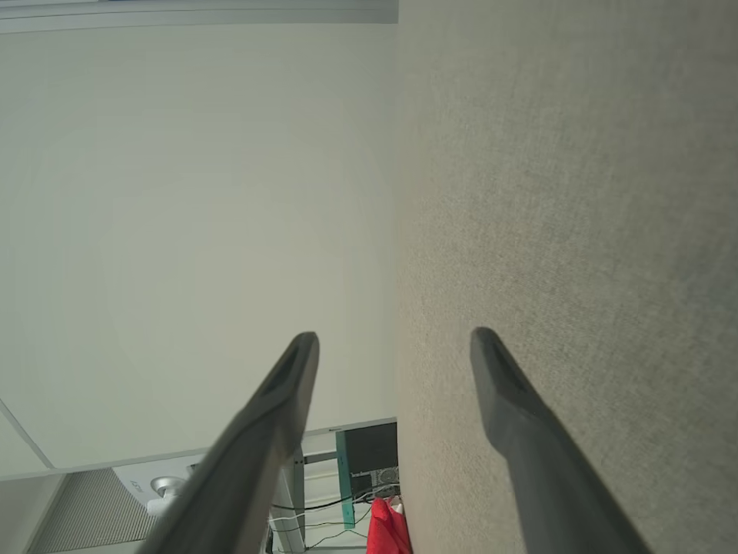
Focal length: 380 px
Give the depth of the point at (x=684, y=451) relative to the camera.
Approx. 10.2 centimeters
distance camera the red garment at (x=386, y=530)
Approx. 58.6 centimeters
Is it the point at (x=460, y=61) or the point at (x=19, y=180) that's closer to the camera?
The point at (x=460, y=61)
Find the real distance, not the image one, between the red garment at (x=386, y=530) and the point at (x=547, y=535).
Approx. 64.7 centimeters
How do the point at (x=629, y=478) and the point at (x=280, y=86) compare, which is closer to the camera?
The point at (x=629, y=478)
